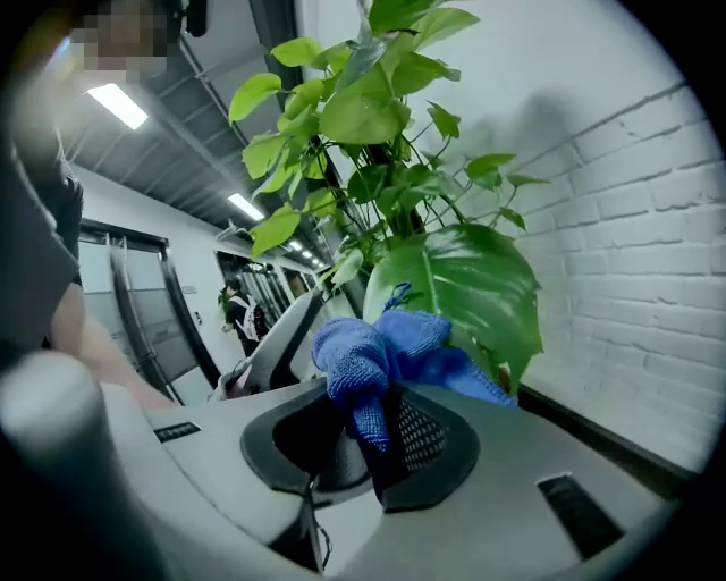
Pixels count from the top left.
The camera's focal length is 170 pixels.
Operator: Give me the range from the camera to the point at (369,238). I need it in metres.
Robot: 0.408 m from the camera.
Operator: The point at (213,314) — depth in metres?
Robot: It's 2.188 m away.
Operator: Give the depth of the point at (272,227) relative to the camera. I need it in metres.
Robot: Depth: 0.468 m.
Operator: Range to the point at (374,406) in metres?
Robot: Around 0.074 m.
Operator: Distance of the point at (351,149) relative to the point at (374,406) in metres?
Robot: 0.434 m or so.
